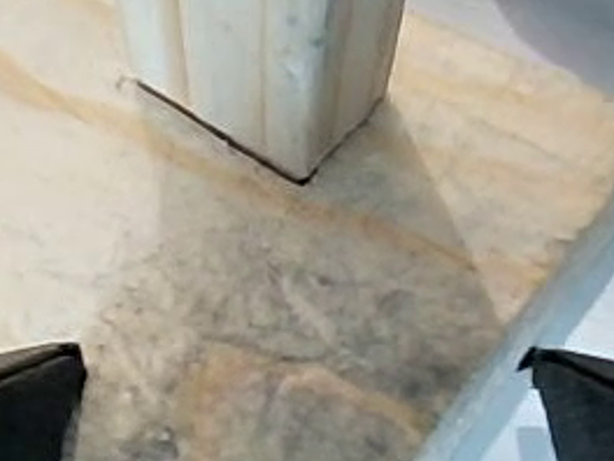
(1) i need the depth for point x=445, y=143
A rough figure will do.
Solution: About 11 cm
(2) i need the depth for point x=273, y=66
A rough figure will do.
Solution: About 10 cm
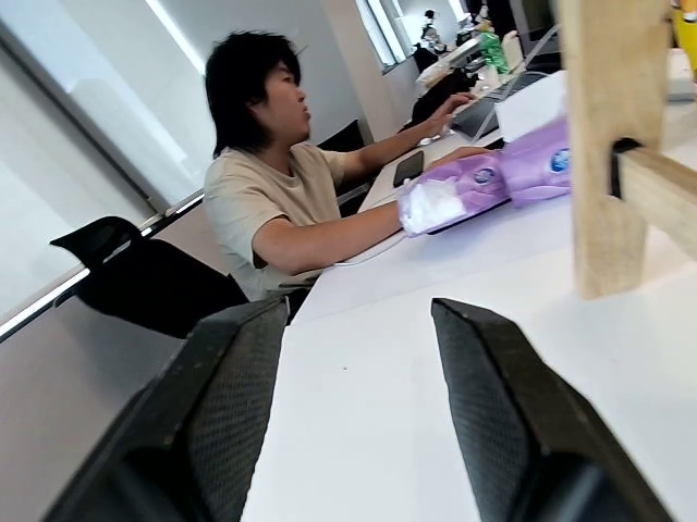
(3) i need the depth for the crossbar @ x=655, y=190
A rough figure will do.
Solution: About 14 cm
(4) i need the depth for point x=514, y=120
A rough figure will do.
Solution: About 40 cm
